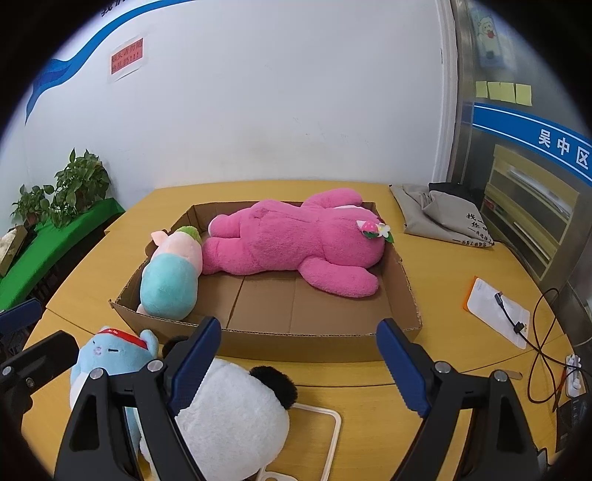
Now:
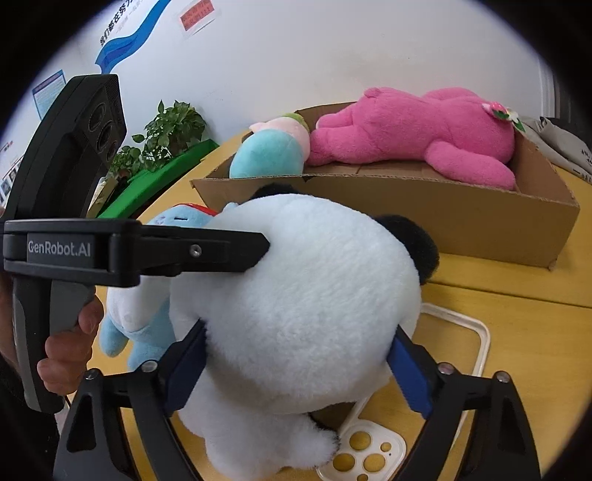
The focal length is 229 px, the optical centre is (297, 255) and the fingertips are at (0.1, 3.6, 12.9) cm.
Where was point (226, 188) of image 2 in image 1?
[141, 319]
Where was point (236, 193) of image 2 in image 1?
[150, 324]
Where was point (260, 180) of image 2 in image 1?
[169, 324]
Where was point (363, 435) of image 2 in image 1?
[273, 480]
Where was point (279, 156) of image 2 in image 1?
[179, 291]
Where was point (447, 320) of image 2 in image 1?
[312, 412]
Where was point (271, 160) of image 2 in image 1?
[173, 296]
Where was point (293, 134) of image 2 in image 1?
[189, 257]
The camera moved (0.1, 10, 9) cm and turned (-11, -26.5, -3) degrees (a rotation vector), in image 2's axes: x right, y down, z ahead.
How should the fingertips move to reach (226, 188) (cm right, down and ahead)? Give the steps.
Match in image 1: (141, 319)
Lens distortion: too large to triangulate
Estimated depth ≈ 24.6 cm
Right of the camera ≈ -8.1 cm
Down from the camera ≈ -7.7 cm
From the fingertips = (right, down, depth) − fingertips = (-8.1, -7.7, 24.6) − (0.1, 3.6, 12.9) = (-8.2, -11.3, 11.7) cm
Between the fingers? no
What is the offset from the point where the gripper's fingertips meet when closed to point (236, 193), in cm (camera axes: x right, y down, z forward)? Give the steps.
Match in image 1: (150, 324)
Lens distortion: too large to triangulate
Estimated depth ≈ 24.4 cm
Right of the camera ≈ -6.8 cm
Down from the camera ≈ -7.0 cm
From the fingertips = (right, down, depth) − fingertips = (-6.8, -7.0, 24.4) − (0.1, 3.6, 12.9) = (-6.9, -10.6, 11.5) cm
Between the fingers? no
